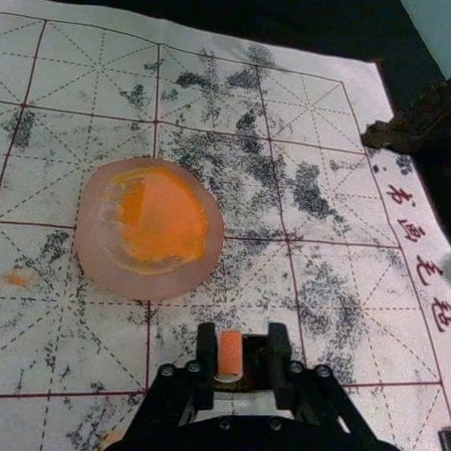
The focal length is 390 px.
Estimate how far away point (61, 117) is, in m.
0.294
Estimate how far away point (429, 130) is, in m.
0.352
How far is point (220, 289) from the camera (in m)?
0.257
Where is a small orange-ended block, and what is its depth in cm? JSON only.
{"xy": [228, 353], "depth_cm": 15.4}
